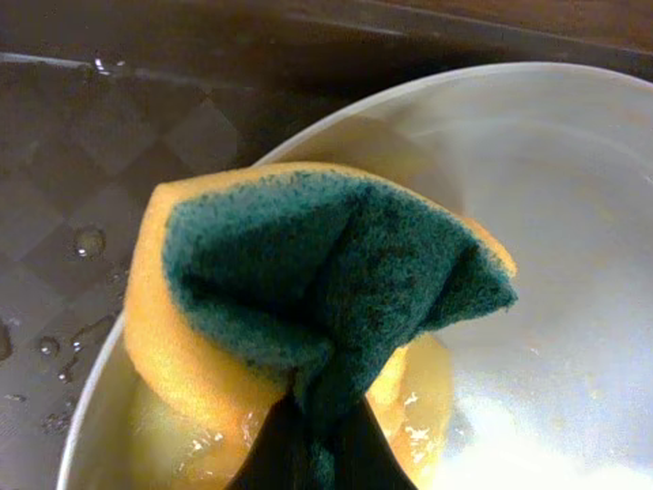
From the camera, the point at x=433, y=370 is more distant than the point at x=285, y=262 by 29 millimetres.
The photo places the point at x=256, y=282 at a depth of 83 millimetres.
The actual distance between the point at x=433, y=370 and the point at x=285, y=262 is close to 54 millimetres.
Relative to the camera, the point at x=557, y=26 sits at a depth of 106 millimetres.
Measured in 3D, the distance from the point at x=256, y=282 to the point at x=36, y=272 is 47 millimetres.
